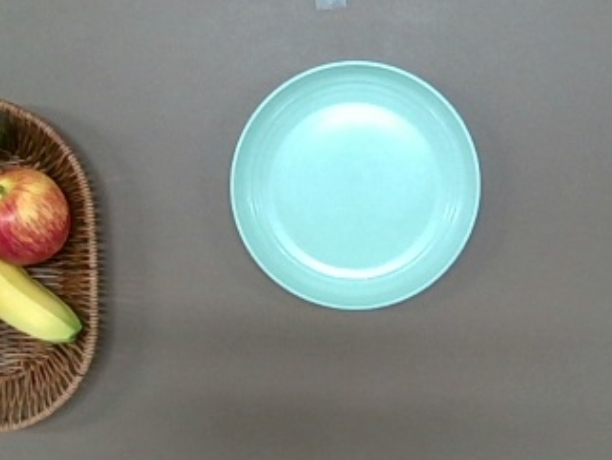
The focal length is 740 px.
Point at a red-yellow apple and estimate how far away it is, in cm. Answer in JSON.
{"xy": [14, 213], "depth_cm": 55.7}
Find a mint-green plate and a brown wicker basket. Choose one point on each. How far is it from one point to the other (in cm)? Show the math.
Mint-green plate: at (356, 181), depth ≈ 60.4 cm
Brown wicker basket: at (6, 390), depth ≈ 63.3 cm
Offset across the image ≈ 34.9 cm
Depth offset = 63.3 - 60.4 = 2.9 cm
Straight-line distance = √(offset across the image² + depth offset²) = √(34.9² + 2.9²) = 35.0 cm
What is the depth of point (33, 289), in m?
0.597
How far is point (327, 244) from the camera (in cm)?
60.9
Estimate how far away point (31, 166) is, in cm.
60.9
